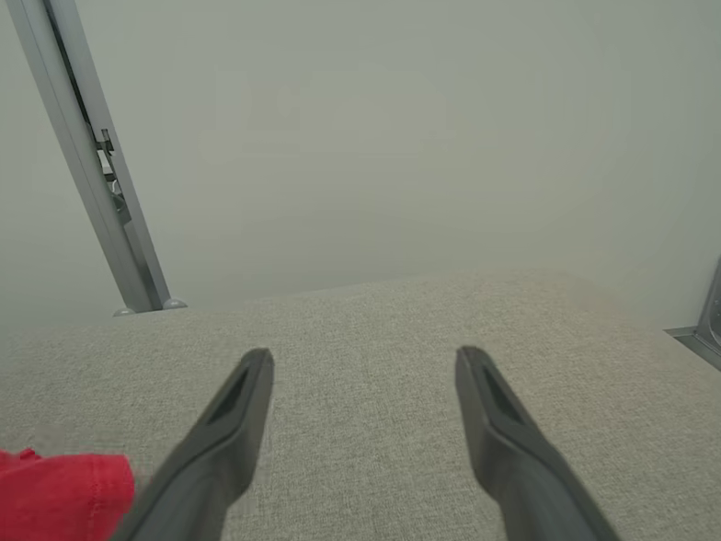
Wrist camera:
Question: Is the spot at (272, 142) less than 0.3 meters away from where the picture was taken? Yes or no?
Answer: no

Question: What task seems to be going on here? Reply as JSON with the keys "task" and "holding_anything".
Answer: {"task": "unclear, possibly handling a piece of cloth", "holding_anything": false}

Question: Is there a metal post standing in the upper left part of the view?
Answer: Yes, a grey metal post stands at the upper left.

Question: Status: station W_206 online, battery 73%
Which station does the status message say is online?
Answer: W_206

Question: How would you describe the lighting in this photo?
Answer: Soft, even and slightly dim

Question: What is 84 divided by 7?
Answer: 84 divided by 7 is 12.

